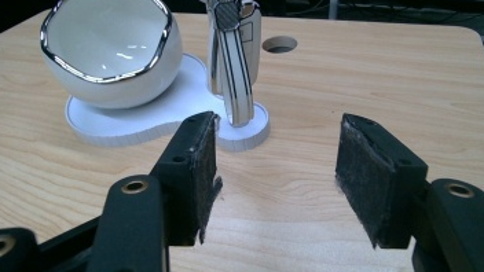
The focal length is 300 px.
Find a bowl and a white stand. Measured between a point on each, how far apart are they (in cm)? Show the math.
Bowl: pixel (112, 43), depth ≈ 34.7 cm
White stand: pixel (110, 128), depth ≈ 30.8 cm
Offset in the image plane ≈ 10.1 cm
Depth offset = 34.7 − 30.8 = 3.9 cm
Straight-line distance = √(offset in the image plane² + depth offset²) = √(10.1² + 3.9²) = 10.8 cm
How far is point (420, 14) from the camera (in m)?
1.730
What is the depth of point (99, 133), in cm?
30.4
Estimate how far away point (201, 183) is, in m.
0.081
